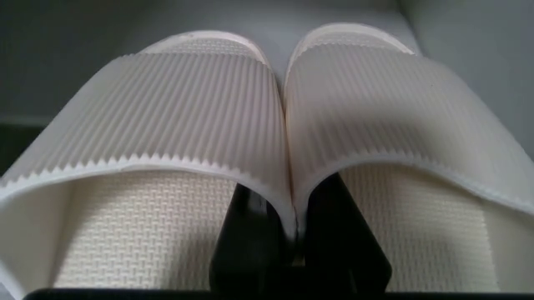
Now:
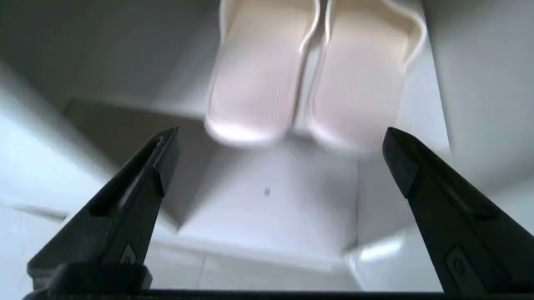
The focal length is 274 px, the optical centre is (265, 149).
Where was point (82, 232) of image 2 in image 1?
on the gripper
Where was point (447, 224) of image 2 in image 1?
on the gripper
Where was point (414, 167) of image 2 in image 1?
on the gripper
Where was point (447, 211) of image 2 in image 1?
on the gripper
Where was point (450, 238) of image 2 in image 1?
on the gripper
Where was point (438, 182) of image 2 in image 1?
on the gripper
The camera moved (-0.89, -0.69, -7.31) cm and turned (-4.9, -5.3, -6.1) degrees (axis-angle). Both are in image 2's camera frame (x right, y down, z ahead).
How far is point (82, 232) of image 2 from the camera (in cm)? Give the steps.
Match in image 1: it moves with the camera, so can't triangulate
Depth ≈ 7.0 cm
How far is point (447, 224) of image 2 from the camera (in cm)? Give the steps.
Match in image 1: it moves with the camera, so can't triangulate
Depth ≈ 8.5 cm
